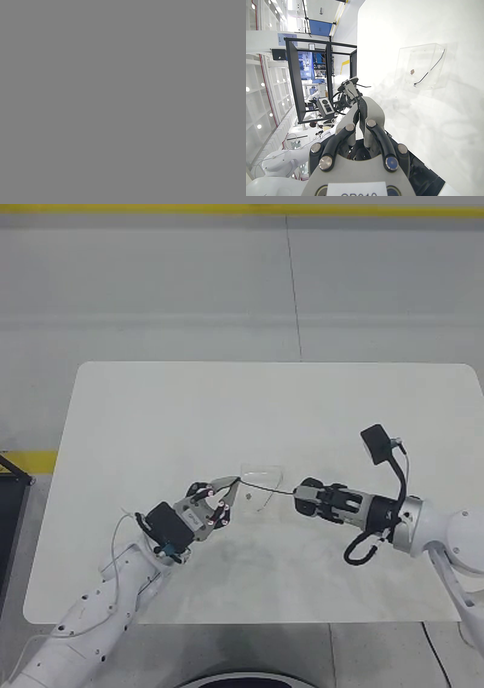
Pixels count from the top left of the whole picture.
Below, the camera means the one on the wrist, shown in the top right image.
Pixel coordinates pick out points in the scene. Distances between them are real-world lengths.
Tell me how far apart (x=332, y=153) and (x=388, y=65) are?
1.110ft

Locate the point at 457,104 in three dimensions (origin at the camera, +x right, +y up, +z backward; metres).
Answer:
(0.191, -0.012, -0.167)

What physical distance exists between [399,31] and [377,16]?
0.173 m

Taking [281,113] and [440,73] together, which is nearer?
[440,73]

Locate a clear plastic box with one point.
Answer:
(420,55)

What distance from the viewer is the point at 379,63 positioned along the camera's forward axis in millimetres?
385

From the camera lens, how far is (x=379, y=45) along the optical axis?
37.2 cm

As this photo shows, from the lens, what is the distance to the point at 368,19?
427 millimetres

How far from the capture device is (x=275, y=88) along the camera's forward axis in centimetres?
387.3

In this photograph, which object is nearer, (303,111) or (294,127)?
(303,111)

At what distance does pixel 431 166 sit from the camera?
8.74 inches

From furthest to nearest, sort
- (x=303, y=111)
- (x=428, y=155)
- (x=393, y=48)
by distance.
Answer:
(x=303, y=111)
(x=393, y=48)
(x=428, y=155)

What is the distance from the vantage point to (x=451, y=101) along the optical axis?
177mm

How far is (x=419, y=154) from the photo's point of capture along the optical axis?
254 millimetres

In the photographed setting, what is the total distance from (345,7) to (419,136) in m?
3.358

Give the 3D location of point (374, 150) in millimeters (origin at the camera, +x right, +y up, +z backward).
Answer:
(11, -47, -80)

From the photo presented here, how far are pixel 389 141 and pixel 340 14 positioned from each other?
151.61 inches

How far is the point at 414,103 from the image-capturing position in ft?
0.840
